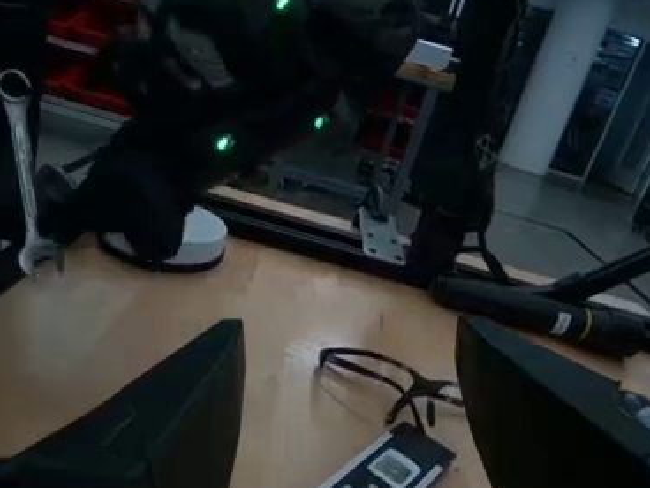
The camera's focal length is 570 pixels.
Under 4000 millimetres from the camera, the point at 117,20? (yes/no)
Yes
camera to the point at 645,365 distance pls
652 millimetres
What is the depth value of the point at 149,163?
296 millimetres
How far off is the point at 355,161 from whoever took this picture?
3340 millimetres
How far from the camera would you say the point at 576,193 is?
5435 millimetres
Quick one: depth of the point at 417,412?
419 millimetres
